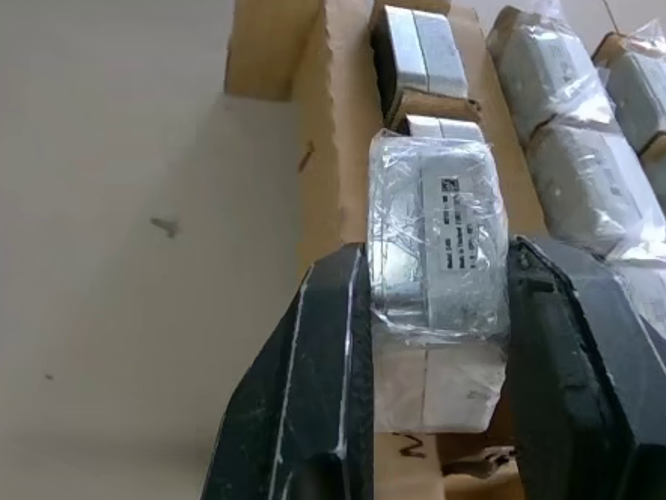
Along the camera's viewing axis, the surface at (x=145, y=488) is 0.139 meters out.
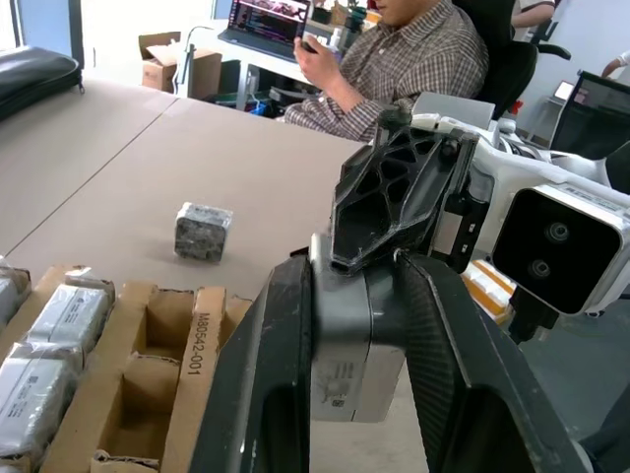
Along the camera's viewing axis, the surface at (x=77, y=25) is 1.005 meters out.
